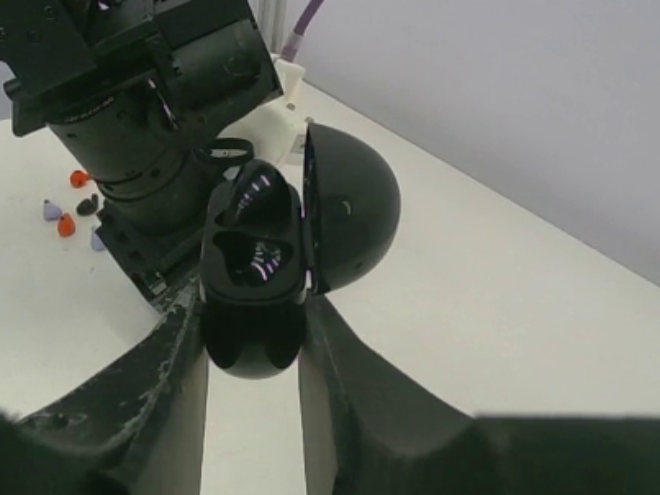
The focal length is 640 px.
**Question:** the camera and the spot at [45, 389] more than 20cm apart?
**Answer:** Yes

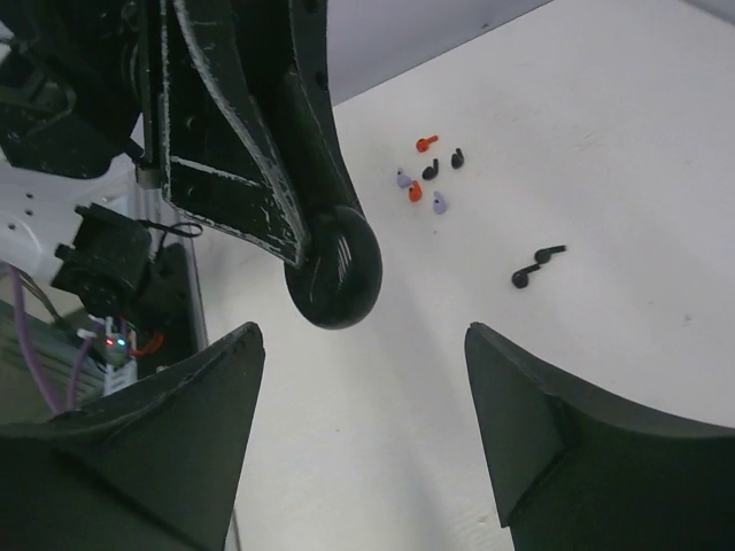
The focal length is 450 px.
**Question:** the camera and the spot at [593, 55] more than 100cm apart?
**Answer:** No

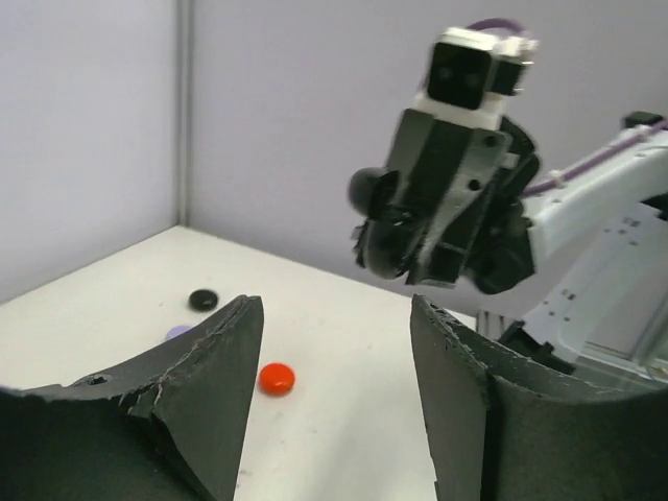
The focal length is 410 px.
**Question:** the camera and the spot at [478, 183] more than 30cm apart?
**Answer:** No

